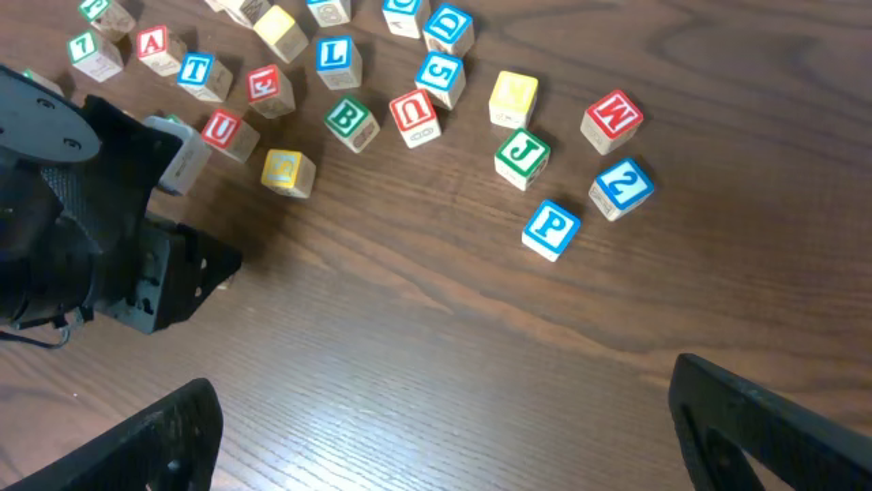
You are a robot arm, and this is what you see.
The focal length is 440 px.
Operator: Estimate how far from the lens the blank yellow cube at (277,27) is.
Robot: 38 cm
Operator: Left/right offset of the yellow-faced cube at (512,100) with respect to the end effector?
Robot: 6 cm to the right
Operator: Up or down in the image to point at the yellow-faced cube at (512,100)?
Robot: up
Operator: Is the gripper currently to the right of the blank yellow cube at (277,27), so that it must move left?
Robot: yes
